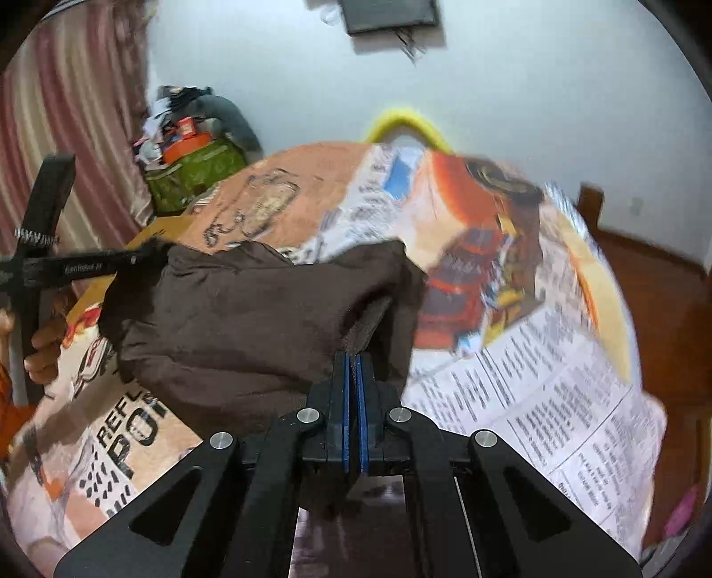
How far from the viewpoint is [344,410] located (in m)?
0.08

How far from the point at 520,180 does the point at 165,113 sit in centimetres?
194.7

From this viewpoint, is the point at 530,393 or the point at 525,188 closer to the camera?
the point at 530,393

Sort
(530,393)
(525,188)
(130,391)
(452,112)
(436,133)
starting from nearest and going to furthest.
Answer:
(530,393) < (130,391) < (525,188) < (452,112) < (436,133)

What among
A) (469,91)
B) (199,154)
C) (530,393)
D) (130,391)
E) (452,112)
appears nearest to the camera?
(530,393)

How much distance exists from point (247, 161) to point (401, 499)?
1855mm

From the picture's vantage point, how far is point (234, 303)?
17.5cm

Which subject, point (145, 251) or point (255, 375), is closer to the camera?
point (255, 375)

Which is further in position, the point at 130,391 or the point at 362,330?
the point at 130,391

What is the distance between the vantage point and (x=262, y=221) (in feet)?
1.55

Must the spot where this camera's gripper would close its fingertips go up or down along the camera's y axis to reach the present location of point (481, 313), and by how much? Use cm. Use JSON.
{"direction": "up", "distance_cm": 2.4}

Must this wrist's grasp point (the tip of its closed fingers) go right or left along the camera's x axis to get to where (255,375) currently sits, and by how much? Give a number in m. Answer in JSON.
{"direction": "left", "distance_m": 0.055}

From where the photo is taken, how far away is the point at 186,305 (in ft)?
0.61

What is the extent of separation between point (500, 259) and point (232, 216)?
0.51m

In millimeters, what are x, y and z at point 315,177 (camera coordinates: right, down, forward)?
(-67, -236, 515)

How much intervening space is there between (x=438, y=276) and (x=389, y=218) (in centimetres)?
12.7

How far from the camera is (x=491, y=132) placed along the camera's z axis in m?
0.93

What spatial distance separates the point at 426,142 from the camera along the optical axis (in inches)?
43.28

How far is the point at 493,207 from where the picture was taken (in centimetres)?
35.1

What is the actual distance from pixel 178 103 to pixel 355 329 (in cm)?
172.6

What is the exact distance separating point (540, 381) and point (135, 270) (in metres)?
0.32

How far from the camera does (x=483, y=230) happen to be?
0.33 meters

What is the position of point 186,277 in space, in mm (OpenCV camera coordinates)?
(-137, -15, 204)

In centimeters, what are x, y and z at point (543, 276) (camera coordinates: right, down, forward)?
(22.1, -2.1, 25.7)

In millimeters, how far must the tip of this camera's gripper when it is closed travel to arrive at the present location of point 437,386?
58

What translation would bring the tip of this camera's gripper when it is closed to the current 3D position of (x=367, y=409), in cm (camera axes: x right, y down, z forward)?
(0.5, -0.2, -5.0)

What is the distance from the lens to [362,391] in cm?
8.8
